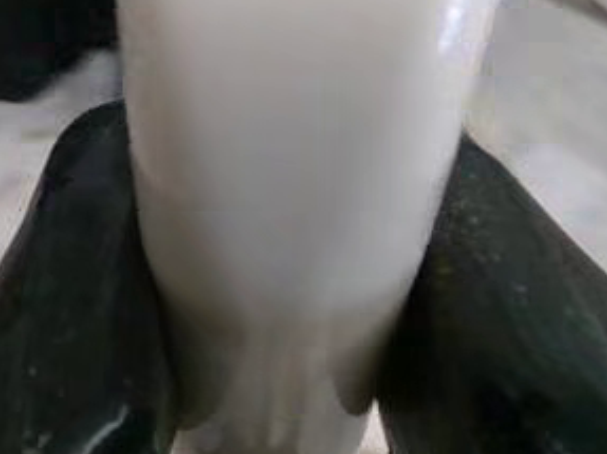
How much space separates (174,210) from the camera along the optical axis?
6.1cm

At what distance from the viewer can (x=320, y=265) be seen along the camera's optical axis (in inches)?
2.45

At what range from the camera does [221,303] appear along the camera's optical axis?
65 millimetres

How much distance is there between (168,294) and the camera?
0.067 metres

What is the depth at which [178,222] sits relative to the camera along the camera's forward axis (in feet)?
0.202

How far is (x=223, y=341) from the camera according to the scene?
0.221 ft

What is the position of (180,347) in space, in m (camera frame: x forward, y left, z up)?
(0.070, 0.010, -0.010)

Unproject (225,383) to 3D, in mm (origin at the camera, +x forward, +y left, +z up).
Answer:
(71, 6, -13)

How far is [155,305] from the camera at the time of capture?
65 millimetres

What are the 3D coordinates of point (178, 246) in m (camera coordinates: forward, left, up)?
(0.063, 0.009, -0.001)

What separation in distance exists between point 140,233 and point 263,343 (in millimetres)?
13

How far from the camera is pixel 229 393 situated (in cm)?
7.2

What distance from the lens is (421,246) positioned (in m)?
0.067
